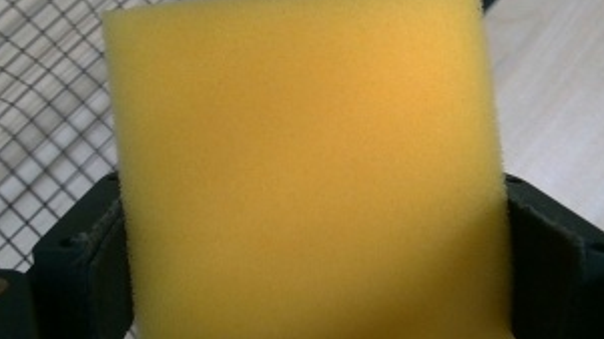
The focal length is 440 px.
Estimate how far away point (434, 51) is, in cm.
6.9
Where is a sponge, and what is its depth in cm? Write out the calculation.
Location: (312, 167)
Edges: (129, 225), (502, 184)
Apparent size = √((502 − 129)² + (225 − 184)²) = 375 px
Actual size ≈ 6.4 cm
Depth = focal length × actual size / apparent size = 440 × 6.4 / 375 = 7.5 cm
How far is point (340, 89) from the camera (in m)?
0.068
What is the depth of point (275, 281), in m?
0.070
